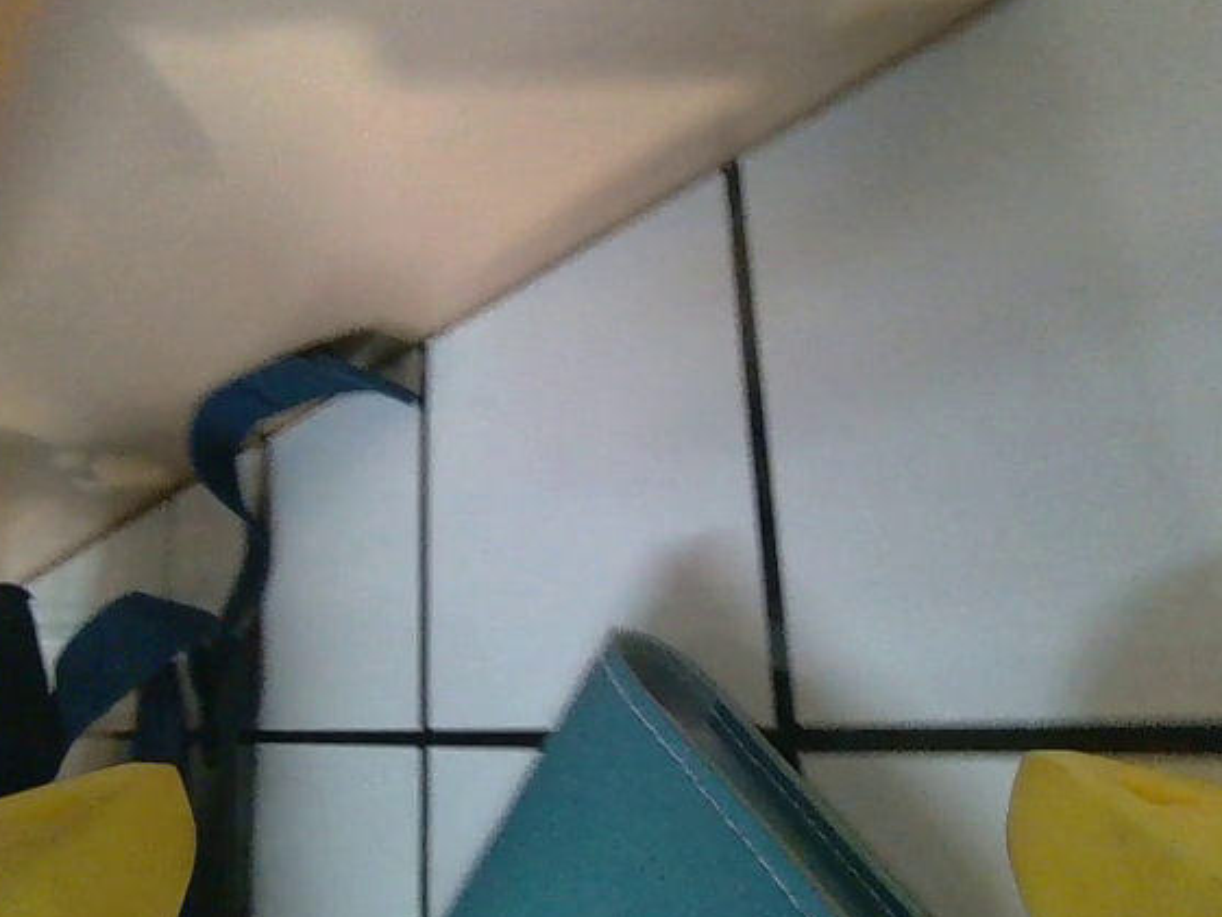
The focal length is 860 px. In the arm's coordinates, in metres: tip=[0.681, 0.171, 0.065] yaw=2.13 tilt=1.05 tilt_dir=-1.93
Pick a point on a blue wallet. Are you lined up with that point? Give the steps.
Blue wallet: pixel (700, 902)
Spot straight below the gripper: (775, 790)
Gap right in the image: about -0.010 m
Gap up in the image: about -0.014 m
Image right, in the arm's axes = (cos(yaw), sin(yaw)) = (cos(2.13), sin(2.13)) = (-0.531, 0.848)
Image up, in the arm's axes = (-sin(yaw), cos(yaw)) = (-0.848, -0.531)
Move = gap right * image right + gap up * image up = -0.010 * (-0.531, 0.848) + (-0.014) * (-0.848, -0.531) = (0.017, -0.001) m
Goal = tip + move = (0.681, 0.171) + (0.017, -0.001) = (0.698, 0.170) m
Distance to move = sqrt(0.017^2 + (-0.001)^2) = 0.017 m
Lined up (within 0.02 m)? 0.017 < 0.02, so yes
